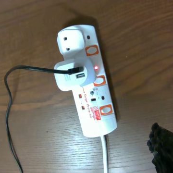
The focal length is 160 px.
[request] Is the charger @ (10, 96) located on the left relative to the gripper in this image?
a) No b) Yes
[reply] b) Yes
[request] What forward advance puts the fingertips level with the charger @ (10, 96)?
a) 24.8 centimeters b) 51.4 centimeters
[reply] a) 24.8 centimeters
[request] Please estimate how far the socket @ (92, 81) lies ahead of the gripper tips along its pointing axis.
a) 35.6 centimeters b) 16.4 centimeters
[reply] b) 16.4 centimeters
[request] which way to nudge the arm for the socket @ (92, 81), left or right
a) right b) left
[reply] a) right
